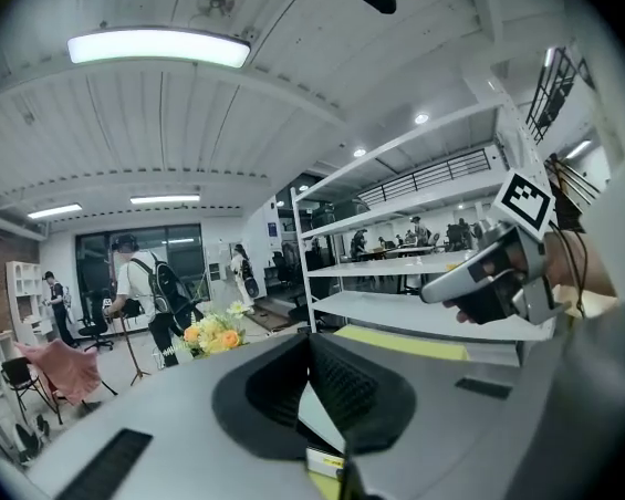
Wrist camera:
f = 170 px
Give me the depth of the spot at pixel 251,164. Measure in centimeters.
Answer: 263.0 centimeters
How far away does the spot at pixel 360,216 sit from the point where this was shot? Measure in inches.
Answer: 49.9 inches
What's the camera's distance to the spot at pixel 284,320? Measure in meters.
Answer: 2.935 meters
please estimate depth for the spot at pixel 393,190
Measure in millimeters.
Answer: 6888 millimeters
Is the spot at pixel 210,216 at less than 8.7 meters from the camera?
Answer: yes
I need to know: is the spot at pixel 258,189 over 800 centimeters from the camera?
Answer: no
